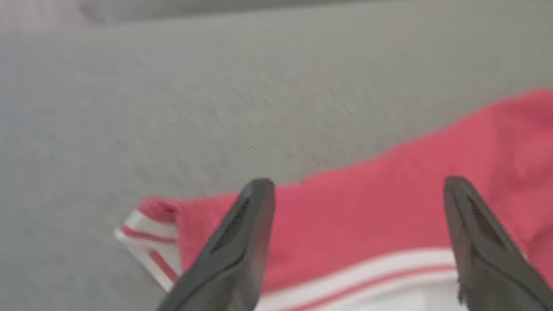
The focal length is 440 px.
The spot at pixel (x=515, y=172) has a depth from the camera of 25.1cm.
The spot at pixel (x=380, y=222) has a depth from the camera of 21.3cm.
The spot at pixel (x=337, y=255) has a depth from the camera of 20.3cm.
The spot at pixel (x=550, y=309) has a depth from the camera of 6.4cm.
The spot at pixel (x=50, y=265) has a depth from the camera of 20.8cm.
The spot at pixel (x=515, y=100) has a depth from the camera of 28.7cm.
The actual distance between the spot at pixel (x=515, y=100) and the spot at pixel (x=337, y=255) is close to 18.5cm.
